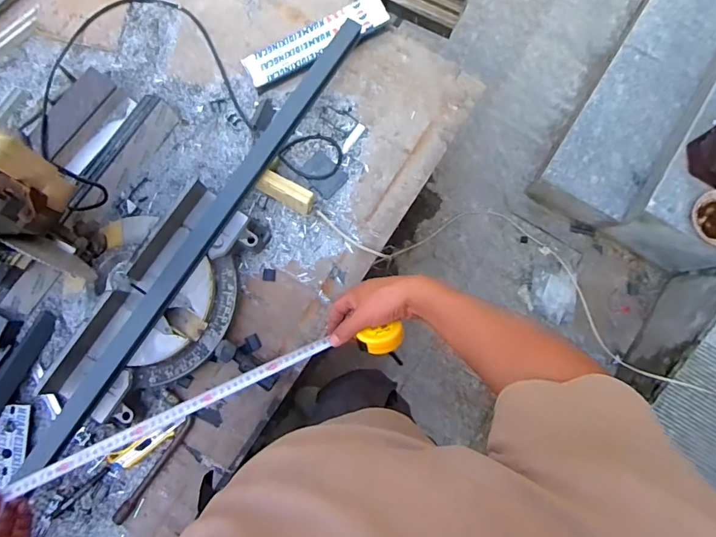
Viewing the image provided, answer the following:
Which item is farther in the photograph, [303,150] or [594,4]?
[594,4]

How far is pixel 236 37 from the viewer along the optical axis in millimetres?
1010

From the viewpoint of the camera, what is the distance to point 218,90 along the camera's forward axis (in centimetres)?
98.3

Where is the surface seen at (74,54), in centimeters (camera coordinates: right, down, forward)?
(-62.9, -47.5, 95.4)

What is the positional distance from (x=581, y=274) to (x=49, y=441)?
163.4 centimetres

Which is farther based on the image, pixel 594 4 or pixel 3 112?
pixel 594 4

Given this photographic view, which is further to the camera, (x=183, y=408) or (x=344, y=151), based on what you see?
(x=344, y=151)

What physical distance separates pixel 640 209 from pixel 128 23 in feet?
4.975

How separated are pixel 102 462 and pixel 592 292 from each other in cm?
158.5

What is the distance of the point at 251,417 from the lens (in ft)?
2.909

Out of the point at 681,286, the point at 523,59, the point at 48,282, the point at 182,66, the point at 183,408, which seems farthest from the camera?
the point at 523,59

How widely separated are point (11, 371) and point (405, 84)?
101.4 cm

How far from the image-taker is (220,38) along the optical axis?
100.4cm

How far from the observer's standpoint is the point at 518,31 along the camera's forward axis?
5.932ft

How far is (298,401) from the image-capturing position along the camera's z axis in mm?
1564

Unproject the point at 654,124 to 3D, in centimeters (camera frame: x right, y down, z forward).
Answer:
(100.2, -49.1, 163.8)

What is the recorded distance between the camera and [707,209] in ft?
4.726

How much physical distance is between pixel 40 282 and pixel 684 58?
2.127 metres

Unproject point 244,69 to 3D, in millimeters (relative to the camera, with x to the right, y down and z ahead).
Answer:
(-255, -440, 986)

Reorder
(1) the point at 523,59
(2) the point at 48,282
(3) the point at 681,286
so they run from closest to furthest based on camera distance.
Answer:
1. (2) the point at 48,282
2. (3) the point at 681,286
3. (1) the point at 523,59

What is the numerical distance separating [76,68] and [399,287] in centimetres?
89.9

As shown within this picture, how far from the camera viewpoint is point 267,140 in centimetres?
87.3

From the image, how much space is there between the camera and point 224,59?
99.6 centimetres
